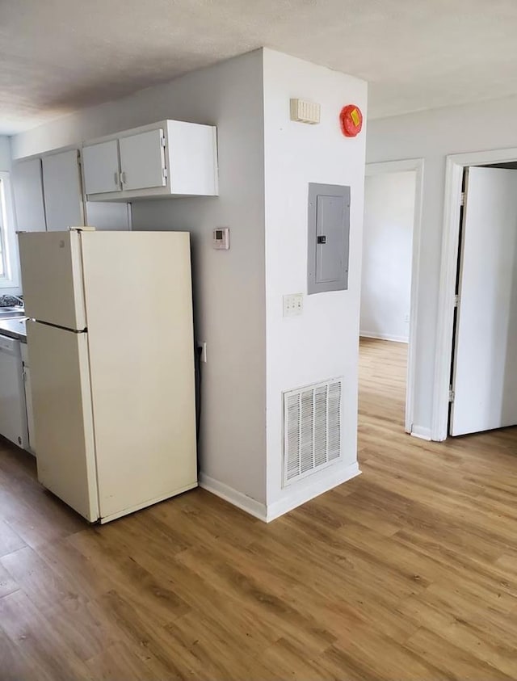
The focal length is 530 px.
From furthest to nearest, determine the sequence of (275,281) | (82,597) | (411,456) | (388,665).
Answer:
(411,456) → (275,281) → (82,597) → (388,665)

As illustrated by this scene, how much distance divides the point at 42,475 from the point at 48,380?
26.0 inches

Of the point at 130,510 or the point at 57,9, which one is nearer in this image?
the point at 57,9

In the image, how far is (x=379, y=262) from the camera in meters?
7.66

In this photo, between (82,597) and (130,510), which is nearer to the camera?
(82,597)

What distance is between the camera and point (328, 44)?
2.43 meters

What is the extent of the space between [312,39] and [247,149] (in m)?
0.57

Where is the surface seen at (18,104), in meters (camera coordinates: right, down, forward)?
(-1.67, -1.64, 3.71)

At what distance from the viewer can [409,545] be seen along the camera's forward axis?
2695mm

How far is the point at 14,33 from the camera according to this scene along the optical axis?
2322 mm

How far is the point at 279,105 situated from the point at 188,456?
202 centimetres

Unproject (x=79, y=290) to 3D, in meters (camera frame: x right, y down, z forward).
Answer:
(-0.88, -0.25, 2.63)

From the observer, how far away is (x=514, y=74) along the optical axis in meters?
3.00

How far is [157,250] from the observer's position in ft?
9.46

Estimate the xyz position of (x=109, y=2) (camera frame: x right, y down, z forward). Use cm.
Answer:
(-55, -126, 199)

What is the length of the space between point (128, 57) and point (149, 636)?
261 cm

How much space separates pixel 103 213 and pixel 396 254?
16.2ft

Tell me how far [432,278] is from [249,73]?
205 centimetres

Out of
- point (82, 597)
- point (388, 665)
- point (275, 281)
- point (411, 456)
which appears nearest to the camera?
point (388, 665)

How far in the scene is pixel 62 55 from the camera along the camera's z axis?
262cm

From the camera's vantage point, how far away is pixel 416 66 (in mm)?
2795

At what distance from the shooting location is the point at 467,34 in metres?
2.35

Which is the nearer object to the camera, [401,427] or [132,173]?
[132,173]
